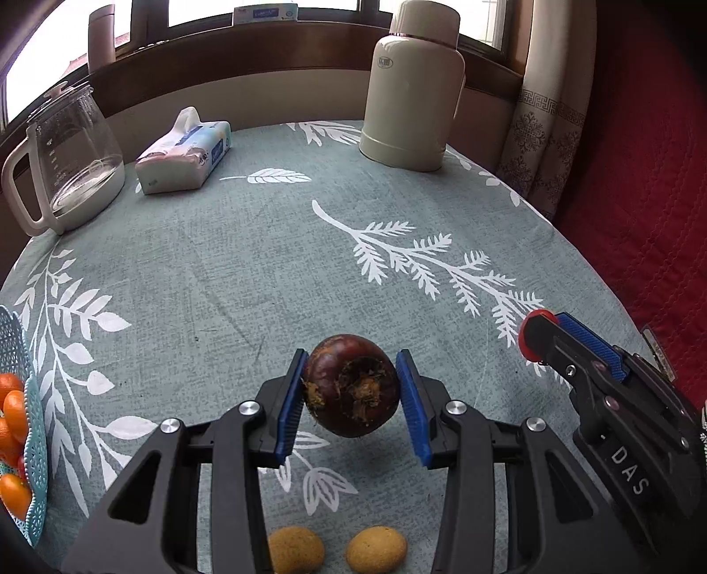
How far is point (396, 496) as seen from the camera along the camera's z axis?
105 mm

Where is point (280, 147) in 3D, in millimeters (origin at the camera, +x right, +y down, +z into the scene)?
(-100, -202, 341)

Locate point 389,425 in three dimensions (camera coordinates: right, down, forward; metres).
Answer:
(0.021, 0.072, 0.131)

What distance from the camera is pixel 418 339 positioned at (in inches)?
6.54

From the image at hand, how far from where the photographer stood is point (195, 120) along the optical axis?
27.9 centimetres

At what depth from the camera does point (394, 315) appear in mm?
177

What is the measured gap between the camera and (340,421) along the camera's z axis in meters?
0.094

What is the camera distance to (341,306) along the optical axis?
178 mm

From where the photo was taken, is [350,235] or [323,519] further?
[350,235]

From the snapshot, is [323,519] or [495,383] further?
[495,383]

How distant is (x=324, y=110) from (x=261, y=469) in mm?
604

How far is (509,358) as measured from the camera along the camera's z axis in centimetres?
16.1

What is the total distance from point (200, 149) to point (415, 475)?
14.08 inches

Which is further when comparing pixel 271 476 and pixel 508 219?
pixel 508 219

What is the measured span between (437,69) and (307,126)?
0.237m

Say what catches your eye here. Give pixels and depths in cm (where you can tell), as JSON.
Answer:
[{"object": "dark purple round mangosteen", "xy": [352, 385], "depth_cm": 9.7}, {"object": "cream-coloured thermos flask", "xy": [411, 102], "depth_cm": 26.8}, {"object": "turquoise perforated plastic basket", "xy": [38, 442]}, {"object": "table", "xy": [199, 265], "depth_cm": 18.8}]

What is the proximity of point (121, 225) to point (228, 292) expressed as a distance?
0.600ft

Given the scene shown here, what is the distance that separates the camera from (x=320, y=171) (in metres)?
0.291
